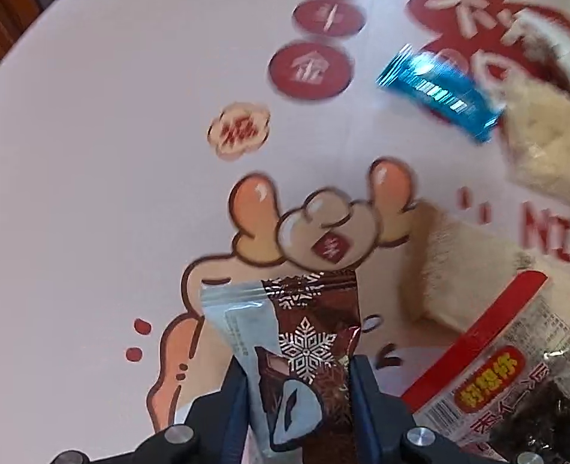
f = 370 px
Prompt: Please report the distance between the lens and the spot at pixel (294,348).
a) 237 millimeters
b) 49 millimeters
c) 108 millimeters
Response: c

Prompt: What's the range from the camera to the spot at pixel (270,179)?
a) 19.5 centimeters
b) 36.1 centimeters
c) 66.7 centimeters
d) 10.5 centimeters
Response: a

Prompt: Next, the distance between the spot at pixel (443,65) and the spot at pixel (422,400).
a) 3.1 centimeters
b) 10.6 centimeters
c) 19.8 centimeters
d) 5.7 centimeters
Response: c

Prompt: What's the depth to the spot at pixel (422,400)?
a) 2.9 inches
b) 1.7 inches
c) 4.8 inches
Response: c

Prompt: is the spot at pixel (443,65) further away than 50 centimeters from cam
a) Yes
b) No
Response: b

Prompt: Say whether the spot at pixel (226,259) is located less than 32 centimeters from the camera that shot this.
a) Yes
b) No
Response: a

